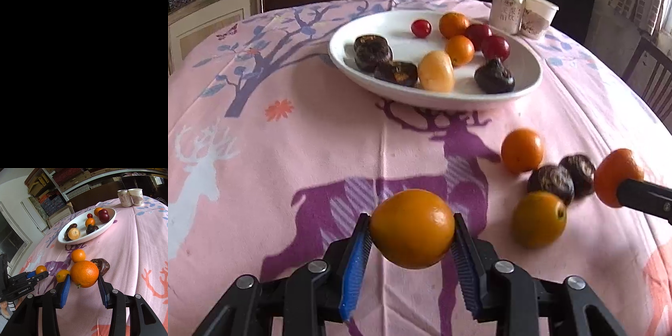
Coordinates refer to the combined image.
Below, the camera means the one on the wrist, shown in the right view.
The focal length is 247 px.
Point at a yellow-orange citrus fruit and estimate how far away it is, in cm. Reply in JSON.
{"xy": [413, 228], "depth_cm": 9.6}
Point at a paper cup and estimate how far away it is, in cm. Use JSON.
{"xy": [539, 16], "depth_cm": 36.4}
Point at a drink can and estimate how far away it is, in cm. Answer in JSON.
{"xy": [507, 8], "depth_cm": 36.8}
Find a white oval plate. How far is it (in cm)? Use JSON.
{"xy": [527, 72], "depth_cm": 25.7}
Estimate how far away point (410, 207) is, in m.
0.10
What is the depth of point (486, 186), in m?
0.18
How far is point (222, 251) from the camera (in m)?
0.12
